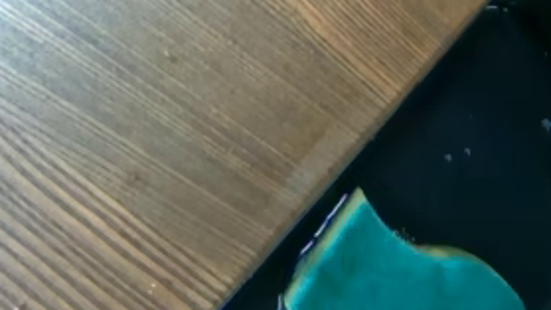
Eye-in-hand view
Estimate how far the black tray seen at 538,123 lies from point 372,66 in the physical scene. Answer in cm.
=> ~10.5 cm
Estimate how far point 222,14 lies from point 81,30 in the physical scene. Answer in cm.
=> ~6.4 cm
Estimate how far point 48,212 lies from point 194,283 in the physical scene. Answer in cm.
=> ~7.4 cm
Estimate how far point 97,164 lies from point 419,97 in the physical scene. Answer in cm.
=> ~16.4 cm
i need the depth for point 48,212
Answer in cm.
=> ~31.3 cm
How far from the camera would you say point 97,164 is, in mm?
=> ~316 mm
